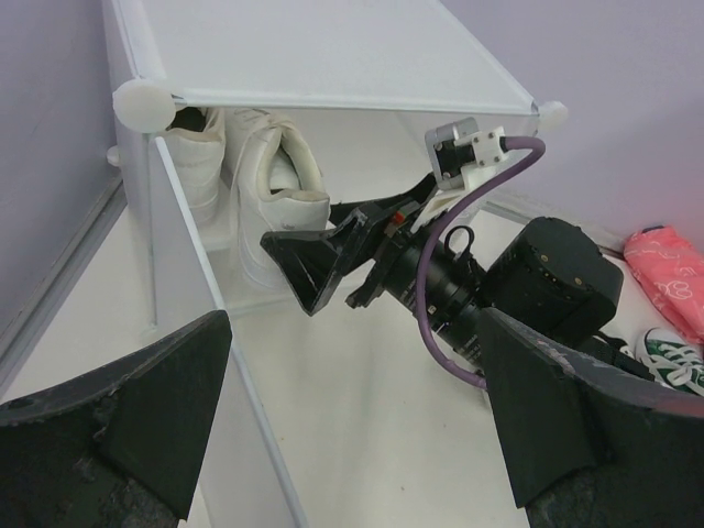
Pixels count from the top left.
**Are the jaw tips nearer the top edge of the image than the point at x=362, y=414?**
Yes.

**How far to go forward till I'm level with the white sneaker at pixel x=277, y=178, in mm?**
Roughly 240mm.

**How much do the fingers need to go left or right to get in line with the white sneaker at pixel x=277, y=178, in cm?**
Left by 7.2cm.

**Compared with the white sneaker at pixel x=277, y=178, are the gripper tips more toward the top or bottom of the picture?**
Bottom.

